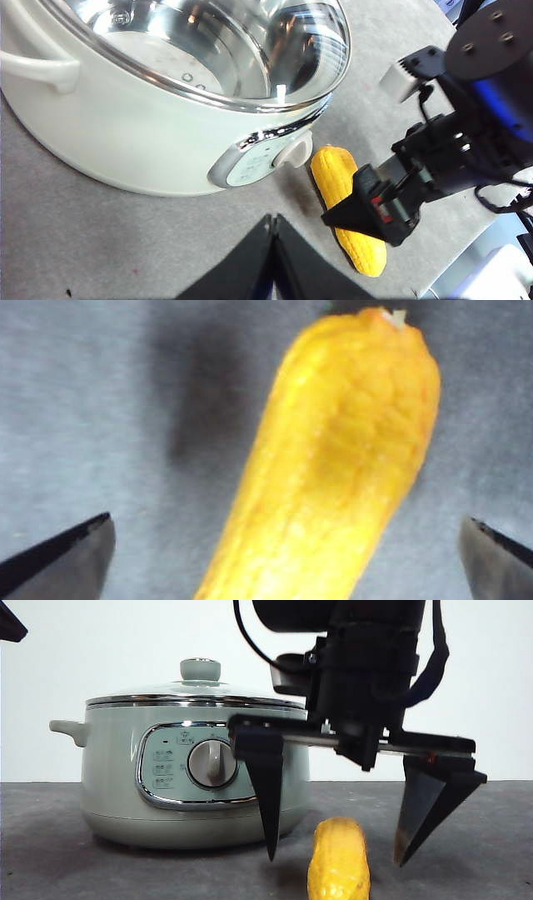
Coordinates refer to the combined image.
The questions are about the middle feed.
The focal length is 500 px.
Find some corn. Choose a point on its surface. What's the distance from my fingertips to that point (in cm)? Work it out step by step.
Where the fingertips would meet: pixel (301, 551), depth: about 12.3 cm
Corn: pixel (310, 533), depth: about 11.4 cm
Forward = object depth - fingertip depth = 11.4 - 12.3 = -0.9 cm
Right of the fingertips: about 0.2 cm
Down from the fingertips: about -0.6 cm
Total distance = sqrt(forward^2 + right^2 + down^2) = sqrt((-0.9)^2 + 0.2^2 + (-0.6)^2) = 1.1 cm
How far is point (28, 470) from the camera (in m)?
0.16
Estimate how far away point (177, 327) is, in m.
0.15
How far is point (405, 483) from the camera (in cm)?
11.8
